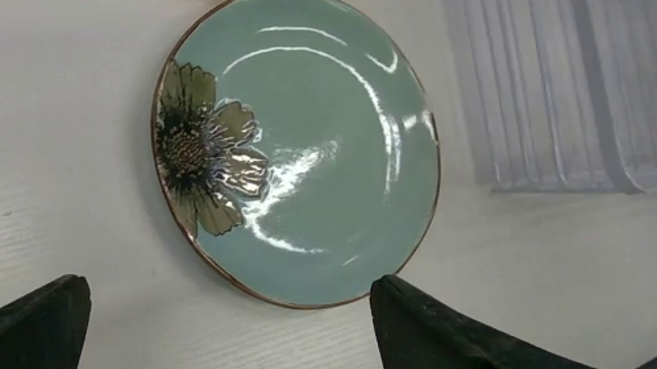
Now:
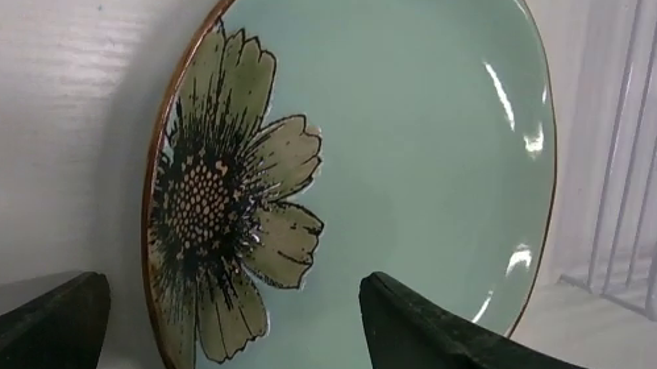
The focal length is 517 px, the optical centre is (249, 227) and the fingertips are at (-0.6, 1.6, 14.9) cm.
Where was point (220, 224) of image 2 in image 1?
[201, 163]
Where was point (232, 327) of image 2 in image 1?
[220, 217]
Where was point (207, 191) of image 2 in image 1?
[189, 145]
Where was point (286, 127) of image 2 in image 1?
[229, 108]
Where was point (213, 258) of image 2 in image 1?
[200, 180]
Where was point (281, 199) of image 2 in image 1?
[236, 147]
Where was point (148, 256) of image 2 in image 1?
[158, 169]
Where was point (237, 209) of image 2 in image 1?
[209, 154]
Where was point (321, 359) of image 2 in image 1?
[289, 242]
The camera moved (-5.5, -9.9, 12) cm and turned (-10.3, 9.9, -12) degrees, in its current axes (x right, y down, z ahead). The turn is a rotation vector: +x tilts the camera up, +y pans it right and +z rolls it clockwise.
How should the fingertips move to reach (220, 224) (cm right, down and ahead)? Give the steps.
In image 1: (201, 163)
Lens distortion: small
Corrected for the turn = (201, 163) rotated by (10.3, -9.9, 12) degrees = (131, 43)
Parallax in y = 43 - 224 = -181 px
Pixels from centre = 43 - 227 = -184 px
Depth = (focal length * move down - pixels from centre * move ahead) / parallax = (517 * (-9.9) - (-184) * 12) / (-181) = (-5118.3 - (-2208)) / (-181) = -2910.3 / (-181) = 16.1 cm
Right of the camera = (x - centre x) * depth / focal length = (220 - 249) * 16.1 / 517 = -0.9 cm
Down from the camera = (y - centre y) * depth / focal length = (224 - 227) * 16.1 / 517 = -0.1 cm
Offset = (right, down, depth) - fingertips = (-0.9, -0.1, 16.1) - (-0.6, 1.6, 14.9) = (-0.3, -1.7, 1.2) cm
Is that point where the fingertips would close? no
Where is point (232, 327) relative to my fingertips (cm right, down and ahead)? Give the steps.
In image 1: (220, 217)
Lens distortion: small
Corrected for the turn = (220, 217) rotated by (10.3, -9.9, 12) degrees = (140, 106)
Parallax in y = 106 - 327 = -221 px
Pixels from centre = 106 - 227 = -121 px
Depth = (focal length * move down - pixels from centre * move ahead) / parallax = (517 * (-9.9) - (-121) * 12) / (-221) = (-5118.3 - (-1452)) / (-221) = -3666.3 / (-221) = 16.6 cm
Right of the camera = (x - centre x) * depth / focal length = (232 - 249) * 16.6 / 517 = -0.5 cm
Down from the camera = (y - centre y) * depth / focal length = (327 - 227) * 16.6 / 517 = 3.2 cm
Offset = (right, down, depth) - fingertips = (-0.5, 3.2, 16.6) - (-0.6, 1.6, 14.9) = (0.1, 1.6, 1.7) cm
Is that point where the fingertips would close? no
